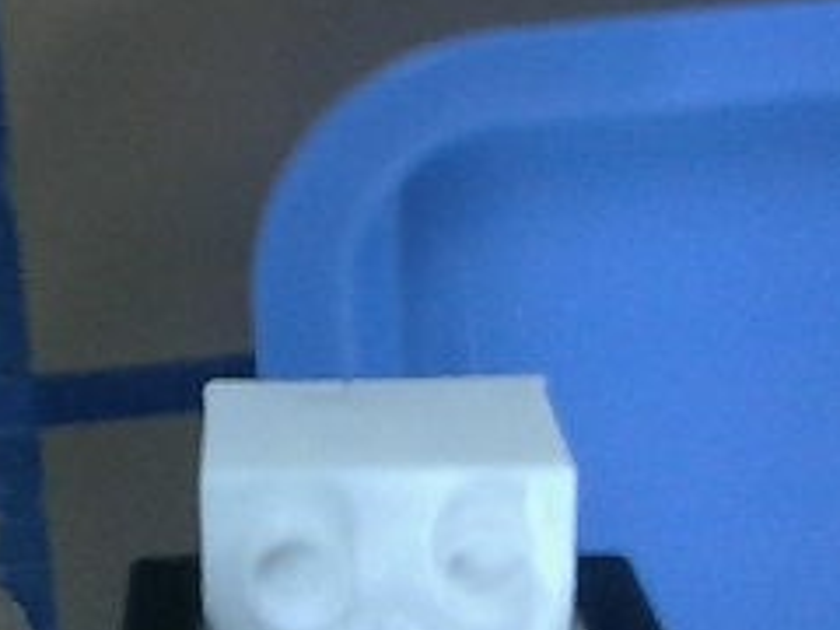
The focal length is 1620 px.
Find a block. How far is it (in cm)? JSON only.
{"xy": [386, 516], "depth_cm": 13.9}
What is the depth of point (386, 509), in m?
0.14
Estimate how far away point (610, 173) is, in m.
0.25
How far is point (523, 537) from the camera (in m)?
0.14
